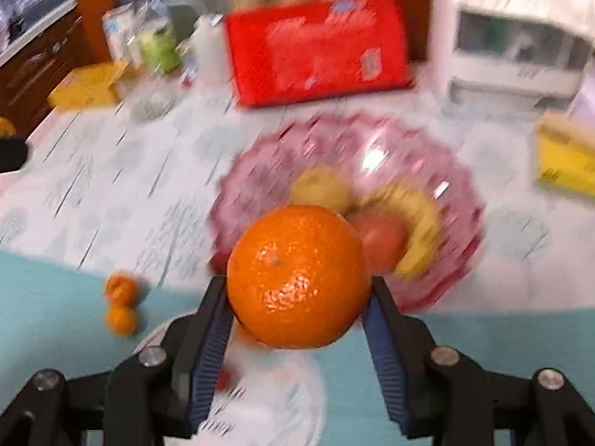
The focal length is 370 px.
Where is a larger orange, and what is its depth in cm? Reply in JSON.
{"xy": [296, 265], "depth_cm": 10.3}
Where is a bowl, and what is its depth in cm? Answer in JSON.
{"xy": [374, 150], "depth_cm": 45.4}
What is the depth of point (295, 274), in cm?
10.2
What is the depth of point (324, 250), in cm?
10.6
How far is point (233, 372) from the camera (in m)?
0.320
